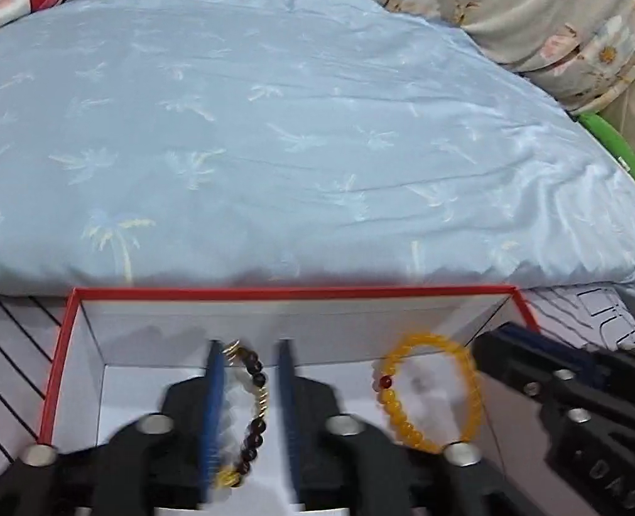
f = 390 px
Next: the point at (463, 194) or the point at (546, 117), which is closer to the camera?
the point at (463, 194)
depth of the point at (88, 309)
approx. 139 millimetres
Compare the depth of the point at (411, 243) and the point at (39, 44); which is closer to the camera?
the point at (411, 243)
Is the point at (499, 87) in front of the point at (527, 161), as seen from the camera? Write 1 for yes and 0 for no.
0
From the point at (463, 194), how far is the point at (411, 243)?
approx. 100 millimetres
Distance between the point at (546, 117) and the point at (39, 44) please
approx. 932 millimetres
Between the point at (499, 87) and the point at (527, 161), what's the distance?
approx. 398 millimetres
